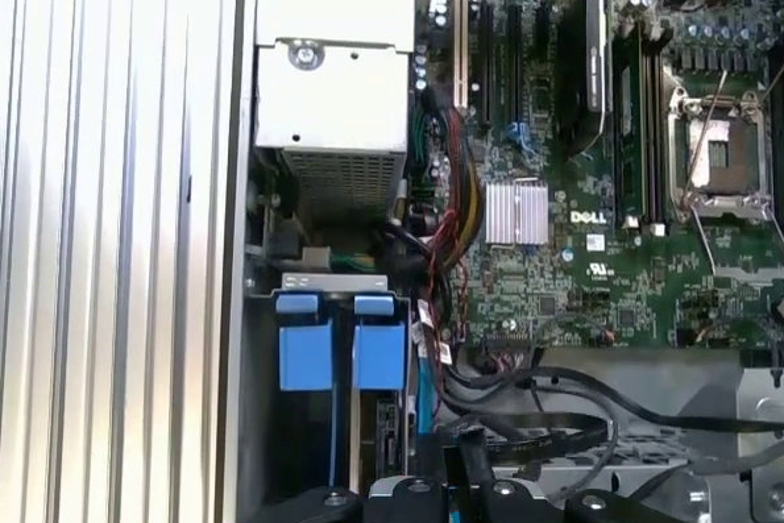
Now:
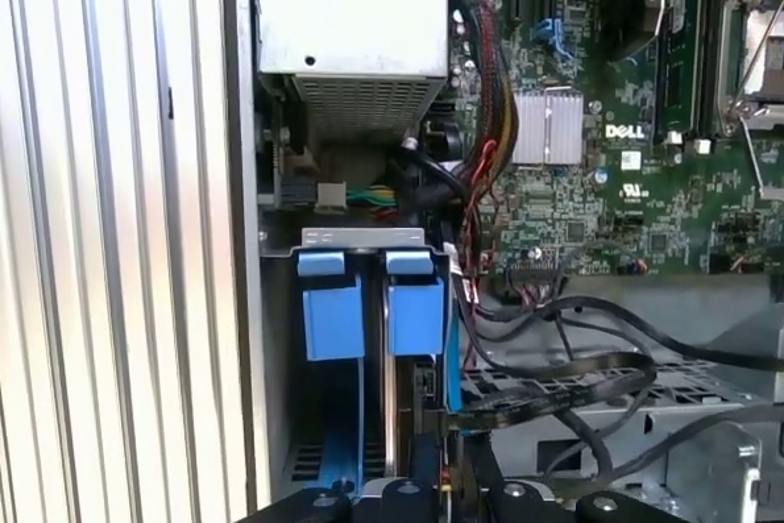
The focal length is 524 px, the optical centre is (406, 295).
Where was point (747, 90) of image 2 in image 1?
[696, 183]
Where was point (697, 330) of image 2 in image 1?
[669, 402]
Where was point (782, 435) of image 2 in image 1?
[751, 499]
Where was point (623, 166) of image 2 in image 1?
[589, 247]
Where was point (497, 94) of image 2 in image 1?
[463, 177]
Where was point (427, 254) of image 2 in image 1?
[390, 299]
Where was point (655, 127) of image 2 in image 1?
[616, 213]
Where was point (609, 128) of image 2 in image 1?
[574, 214]
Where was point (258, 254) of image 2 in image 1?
[243, 296]
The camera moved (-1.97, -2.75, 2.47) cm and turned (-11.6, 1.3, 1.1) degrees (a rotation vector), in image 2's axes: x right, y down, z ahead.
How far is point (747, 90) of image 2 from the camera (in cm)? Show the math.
In image 1: (696, 183)
Lens distortion: small
Without the rotation = (696, 183) rotated by (11.6, -1.3, -1.1) degrees = (696, 62)
Disparity in x = 696 - 747 = -51 px
Pixels from centre = 696 - 406 = 290 px
Depth = (focal length * move right - pixels from centre * move ahead) / disparity = (524 * (-1.97) - 290 * 2.47) / (-51) = (-1032.28 - 716.3) / (-51) = -1748.58 / (-51) = 34.3 cm
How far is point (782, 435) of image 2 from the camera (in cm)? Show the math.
In image 1: (751, 499)
Lens distortion: small
Without the rotation = (751, 499) rotated by (11.6, -1.3, -1.1) degrees = (719, 376)
Disparity in x = 719 - 782 = -63 px
Pixels from centre = 719 - 406 = 313 px
Depth = (focal length * move right - pixels from centre * move ahead) / disparity = (524 * (-1.97) - 313 * 2.47) / (-63) = (-1032.28 - 773.11) / (-63) = -1805.39 / (-63) = 28.7 cm
